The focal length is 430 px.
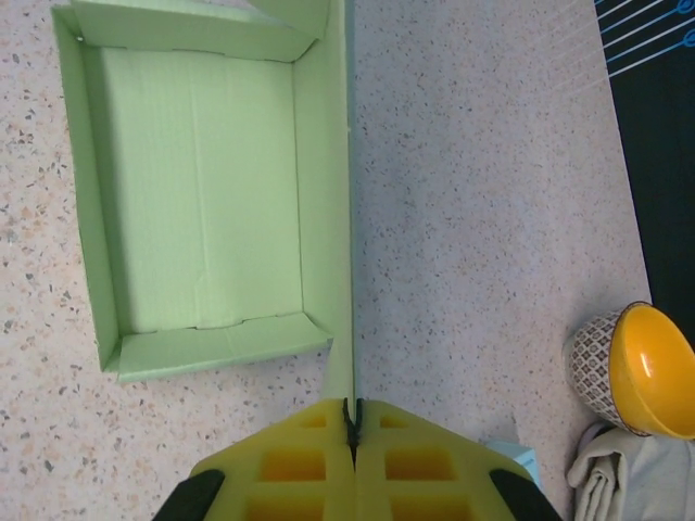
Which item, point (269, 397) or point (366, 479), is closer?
point (366, 479)

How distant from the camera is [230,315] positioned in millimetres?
236

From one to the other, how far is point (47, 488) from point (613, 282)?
20.60 inches

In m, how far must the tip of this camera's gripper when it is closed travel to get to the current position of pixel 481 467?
0.036

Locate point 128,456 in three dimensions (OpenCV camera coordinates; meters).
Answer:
(-0.112, 0.097, 0.213)

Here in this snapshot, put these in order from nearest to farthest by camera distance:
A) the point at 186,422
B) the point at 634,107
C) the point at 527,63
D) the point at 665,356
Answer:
the point at 186,422
the point at 665,356
the point at 527,63
the point at 634,107

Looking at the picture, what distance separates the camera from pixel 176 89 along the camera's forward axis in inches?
8.16

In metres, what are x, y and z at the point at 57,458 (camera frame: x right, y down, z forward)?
(-0.137, 0.091, 0.198)

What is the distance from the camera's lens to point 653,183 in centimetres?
49.9

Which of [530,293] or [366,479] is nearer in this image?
[366,479]

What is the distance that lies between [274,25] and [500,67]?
0.297 meters

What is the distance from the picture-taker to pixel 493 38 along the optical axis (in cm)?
40.8

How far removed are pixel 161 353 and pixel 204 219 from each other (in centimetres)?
7.1

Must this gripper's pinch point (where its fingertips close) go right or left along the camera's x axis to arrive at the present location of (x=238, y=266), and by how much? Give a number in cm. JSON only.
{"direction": "left", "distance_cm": 6.2}

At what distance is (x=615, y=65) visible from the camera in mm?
514

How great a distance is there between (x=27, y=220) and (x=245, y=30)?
0.451ft

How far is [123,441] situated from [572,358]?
0.359 meters

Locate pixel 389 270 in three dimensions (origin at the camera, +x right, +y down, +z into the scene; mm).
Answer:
(29, 4, 312)

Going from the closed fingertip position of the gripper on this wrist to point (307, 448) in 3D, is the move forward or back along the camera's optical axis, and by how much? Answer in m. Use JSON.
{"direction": "back", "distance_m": 0.023}

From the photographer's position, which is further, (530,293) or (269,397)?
(530,293)

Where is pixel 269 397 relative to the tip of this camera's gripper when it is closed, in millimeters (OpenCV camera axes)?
(-49, 45, 162)

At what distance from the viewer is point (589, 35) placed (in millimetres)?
506

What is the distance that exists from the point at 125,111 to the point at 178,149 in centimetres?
2.9

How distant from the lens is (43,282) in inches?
7.99

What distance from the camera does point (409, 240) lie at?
12.81 inches

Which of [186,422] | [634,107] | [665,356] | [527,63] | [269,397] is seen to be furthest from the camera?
[634,107]

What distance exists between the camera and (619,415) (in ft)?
1.123
